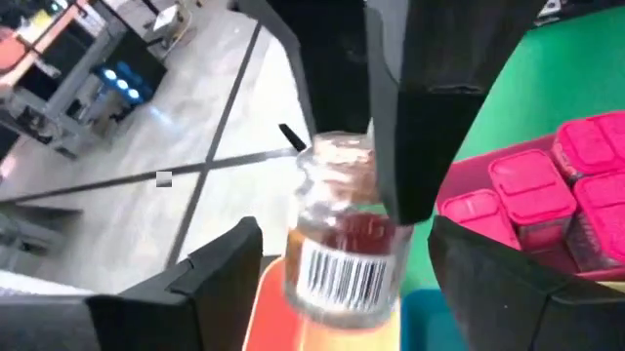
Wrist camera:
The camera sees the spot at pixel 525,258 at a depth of 7 centimetres.
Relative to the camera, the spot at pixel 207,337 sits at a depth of 6 centimetres.
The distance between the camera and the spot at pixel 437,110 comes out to 9 centimetres.
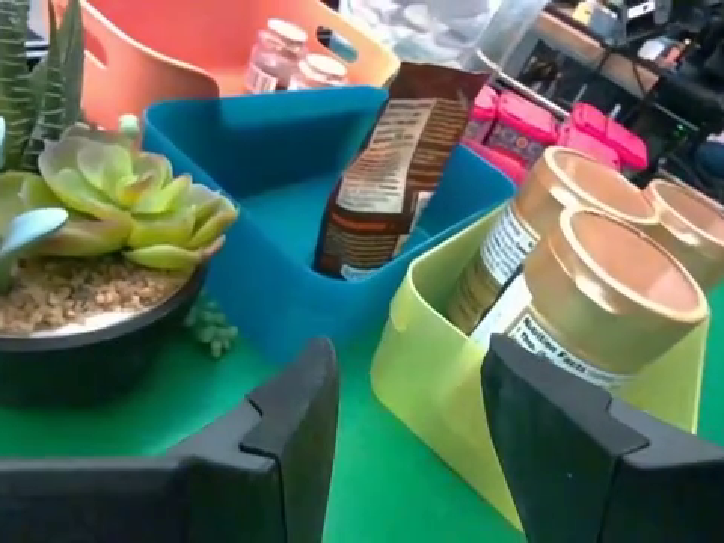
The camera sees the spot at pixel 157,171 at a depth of 16 centimetres.
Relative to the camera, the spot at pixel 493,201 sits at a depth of 32 centimetres.
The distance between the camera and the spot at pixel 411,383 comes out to 22 centimetres.
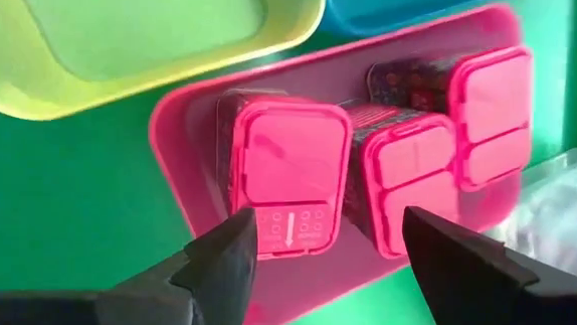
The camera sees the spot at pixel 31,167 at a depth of 17 centimetres.
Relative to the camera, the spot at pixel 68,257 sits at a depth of 19 centimetres.
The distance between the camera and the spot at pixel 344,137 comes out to 12 centimetres.
